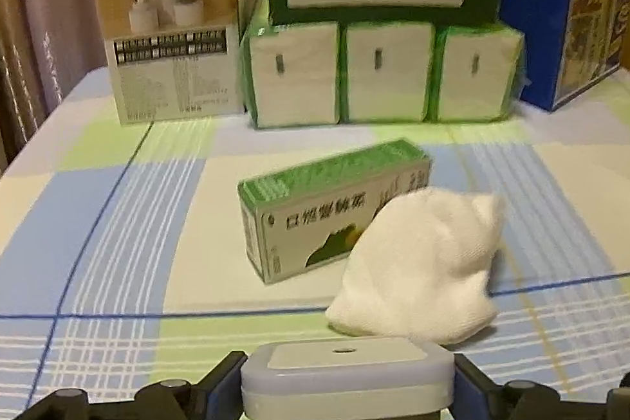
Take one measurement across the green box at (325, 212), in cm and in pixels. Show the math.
True span ~ 11.6 cm
Edges: (245, 235), (427, 183)
Apparent span = sqrt((427 - 245)**2 + (235 - 183)**2) = 189 px
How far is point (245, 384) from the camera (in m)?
0.123
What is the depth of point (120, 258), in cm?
29.7
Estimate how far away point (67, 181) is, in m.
0.363
